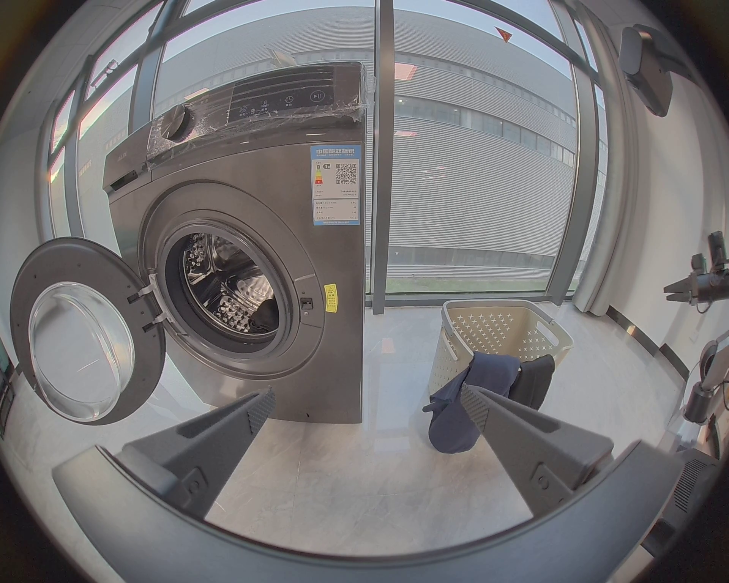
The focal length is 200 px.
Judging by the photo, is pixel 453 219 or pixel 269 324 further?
pixel 453 219

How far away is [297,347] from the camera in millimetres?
394

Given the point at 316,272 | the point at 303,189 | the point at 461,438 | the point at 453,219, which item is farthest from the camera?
the point at 453,219

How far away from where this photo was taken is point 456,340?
0.439 m

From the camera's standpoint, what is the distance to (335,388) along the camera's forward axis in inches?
17.82

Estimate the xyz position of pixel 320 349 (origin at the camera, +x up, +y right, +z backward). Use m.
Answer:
(-0.118, -0.089, -0.386)

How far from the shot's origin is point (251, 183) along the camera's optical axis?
23.9 cm

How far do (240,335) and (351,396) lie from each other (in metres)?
0.334

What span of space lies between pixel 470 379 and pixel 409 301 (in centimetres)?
83.8

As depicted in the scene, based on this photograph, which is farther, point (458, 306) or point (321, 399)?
point (458, 306)

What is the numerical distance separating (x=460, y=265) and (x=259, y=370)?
4.008 feet

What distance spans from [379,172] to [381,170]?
0.013 metres

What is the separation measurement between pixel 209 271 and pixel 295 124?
632mm

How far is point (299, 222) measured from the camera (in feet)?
0.889

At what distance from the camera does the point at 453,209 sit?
1.019 meters

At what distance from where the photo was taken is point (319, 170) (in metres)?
0.237

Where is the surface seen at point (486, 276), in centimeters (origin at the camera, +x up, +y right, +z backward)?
(9.8, 85.9, -124.7)

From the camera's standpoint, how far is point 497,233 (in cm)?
109.4

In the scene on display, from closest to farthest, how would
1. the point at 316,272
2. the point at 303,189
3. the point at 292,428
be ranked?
1. the point at 303,189
2. the point at 316,272
3. the point at 292,428

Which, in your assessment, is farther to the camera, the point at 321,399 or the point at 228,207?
the point at 321,399

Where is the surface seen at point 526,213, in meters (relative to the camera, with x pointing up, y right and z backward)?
(0.517, 1.078, -1.024)

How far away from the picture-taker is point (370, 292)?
1.182 meters

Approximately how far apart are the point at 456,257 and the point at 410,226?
0.372 m
